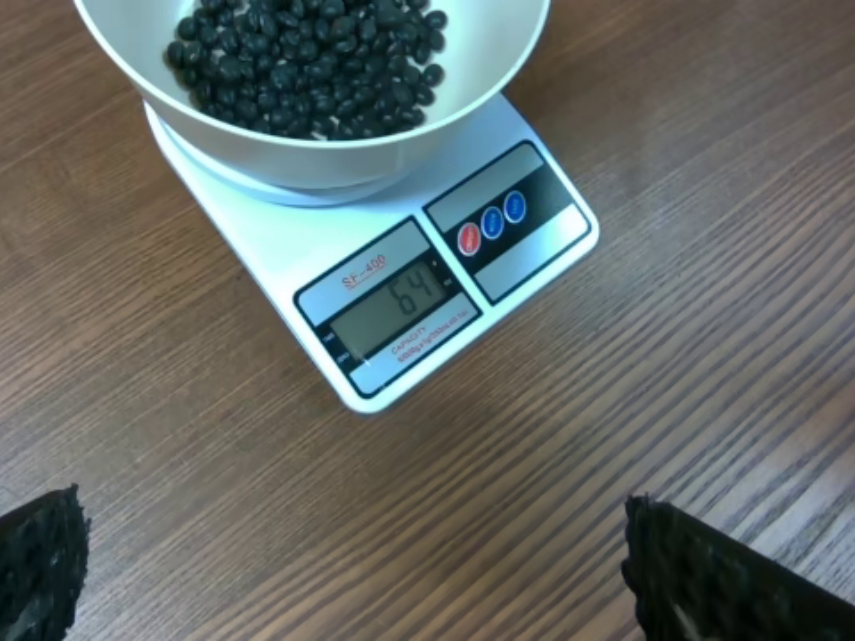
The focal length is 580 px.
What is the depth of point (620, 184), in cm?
30.6
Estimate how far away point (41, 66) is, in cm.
28.5
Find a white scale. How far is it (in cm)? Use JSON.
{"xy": [392, 264], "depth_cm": 25.8}
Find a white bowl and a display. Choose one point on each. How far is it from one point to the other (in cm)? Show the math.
White bowl: at (496, 27), depth ~ 22.9 cm
Display: at (405, 300), depth ~ 25.6 cm
Offset across the image ~ 11.3 cm
Depth offset = 25.6 - 22.9 = 2.7 cm
Total distance = sqrt(offset across the image**2 + depth offset**2) = sqrt(11.3**2 + 2.7**2) = 11.6 cm
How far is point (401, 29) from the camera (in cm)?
25.3
